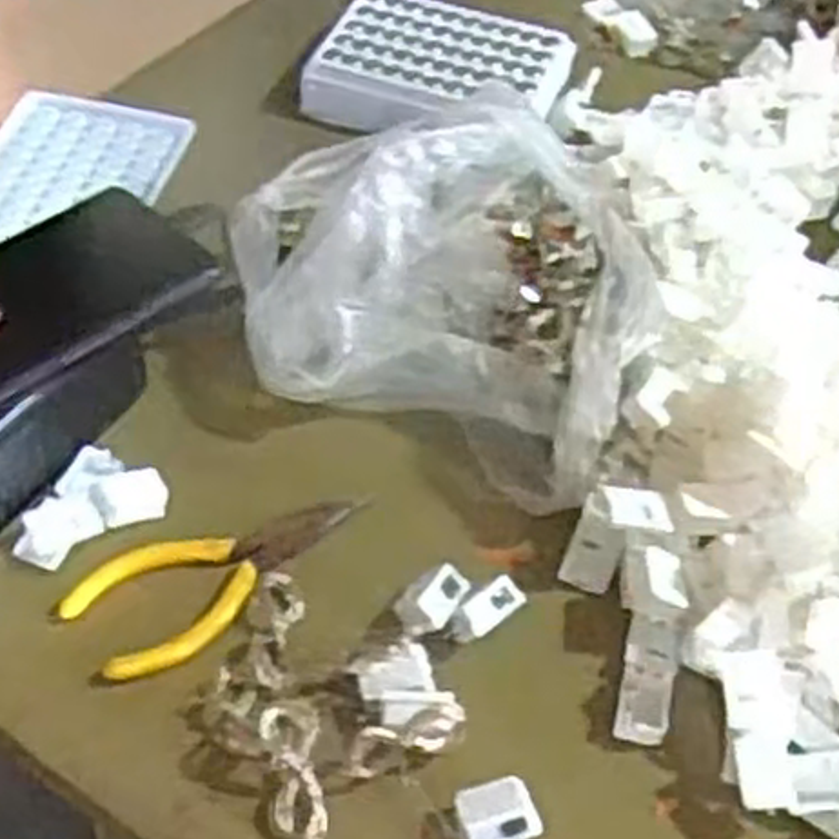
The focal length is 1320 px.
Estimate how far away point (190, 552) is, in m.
0.515
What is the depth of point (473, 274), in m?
0.530
